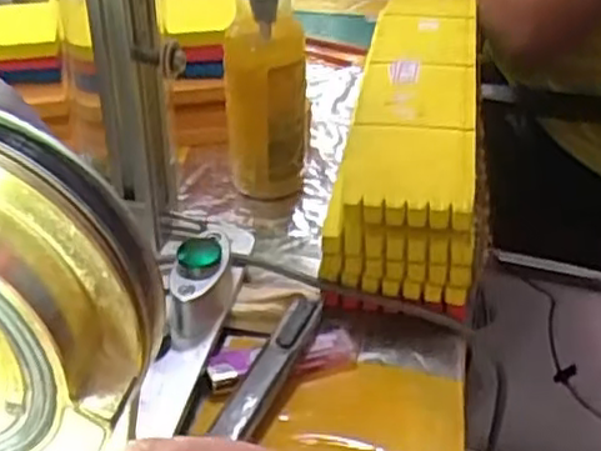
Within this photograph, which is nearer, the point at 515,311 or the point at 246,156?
the point at 246,156

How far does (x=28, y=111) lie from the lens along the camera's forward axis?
9.10 inches

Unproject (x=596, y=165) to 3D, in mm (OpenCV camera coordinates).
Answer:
(384, -79, 1071)

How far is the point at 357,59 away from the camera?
78.0cm

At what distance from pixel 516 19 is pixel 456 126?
38.2 cm

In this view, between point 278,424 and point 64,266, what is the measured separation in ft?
0.646

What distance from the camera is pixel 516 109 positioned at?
3.326ft

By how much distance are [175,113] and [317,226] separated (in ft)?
0.509

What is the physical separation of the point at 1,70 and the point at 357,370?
1.146 feet

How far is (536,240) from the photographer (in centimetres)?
112.4

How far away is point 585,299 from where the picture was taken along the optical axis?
1289 millimetres

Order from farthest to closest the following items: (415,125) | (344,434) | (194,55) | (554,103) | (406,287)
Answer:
(554,103) > (194,55) > (415,125) > (406,287) > (344,434)

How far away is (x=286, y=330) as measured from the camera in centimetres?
42.4

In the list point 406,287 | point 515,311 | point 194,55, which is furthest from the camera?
point 515,311

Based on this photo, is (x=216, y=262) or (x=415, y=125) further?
(x=415, y=125)

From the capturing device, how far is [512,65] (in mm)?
916

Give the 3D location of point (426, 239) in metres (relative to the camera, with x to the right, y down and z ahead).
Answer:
(0.067, 0.007, 0.438)

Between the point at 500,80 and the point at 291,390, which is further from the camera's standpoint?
the point at 500,80

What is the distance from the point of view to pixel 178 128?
627mm

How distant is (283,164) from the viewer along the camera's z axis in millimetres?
562

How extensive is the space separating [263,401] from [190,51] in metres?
0.304

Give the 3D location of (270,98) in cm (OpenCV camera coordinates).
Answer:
(-2.0, -8.5, 53.4)

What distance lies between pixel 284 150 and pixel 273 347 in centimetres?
17.8
